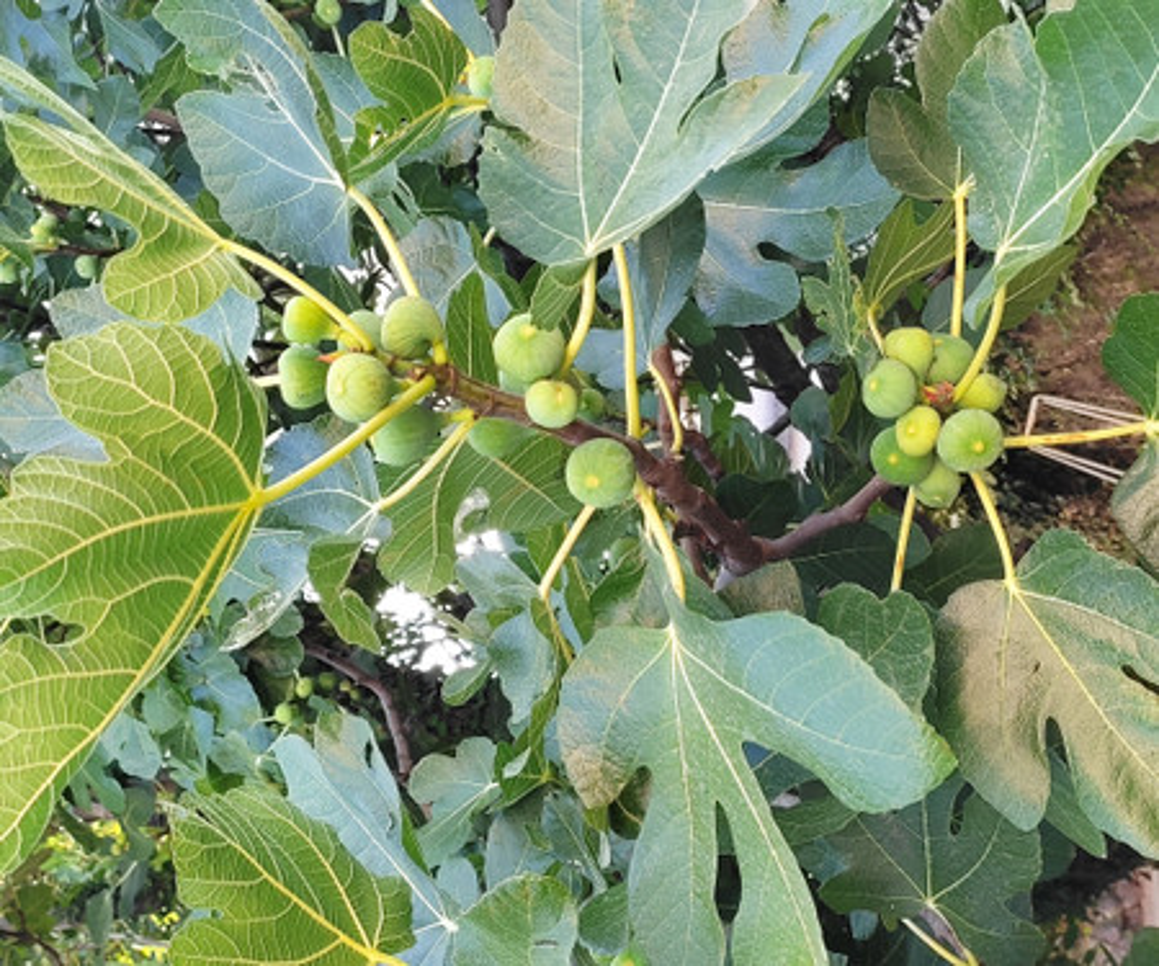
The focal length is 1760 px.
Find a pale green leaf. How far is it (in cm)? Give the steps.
Pixel: (493, 490)
Endpoints: (379, 560), (562, 459)
Size in pixels = sqrt((562 - 379)^2 + (560 - 459)^2) = 209 px
True size ≈ 10.4 cm
Depth = focal length * true size / size in pixels = 1760 * 10.4 / 209 = 87.6 cm
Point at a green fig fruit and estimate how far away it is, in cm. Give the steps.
Pixel: (601, 472)
Endpoints: (565, 472), (634, 472)
Size in pixels = 634 - 565 = 69 px
True size ≈ 3.0 cm
Depth = focal length * true size / size in pixels = 1760 * 3.0 / 69 = 76.5 cm
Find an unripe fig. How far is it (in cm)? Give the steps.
Pixel: (359, 387)
Endpoints: (346, 421), (369, 356)
Size in pixels = sqrt((369 - 346)^2 + (421 - 356)^2) = 69 px
True size ≈ 2.8 cm
Depth = focal length * true size / size in pixels = 1760 * 2.8 / 69 = 71.4 cm
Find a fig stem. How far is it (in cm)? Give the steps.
Pixel: (629, 341)
Endpoints: (621, 246), (637, 439)
Size in pixels = sqrt((637 - 621)^2 + (439 - 246)^2) = 194 px
True size ≈ 8.7 cm
Depth = focal length * true size / size in pixels = 1760 * 8.7 / 194 = 78.9 cm
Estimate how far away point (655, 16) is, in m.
0.670
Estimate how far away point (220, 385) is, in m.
0.696
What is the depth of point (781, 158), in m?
0.889
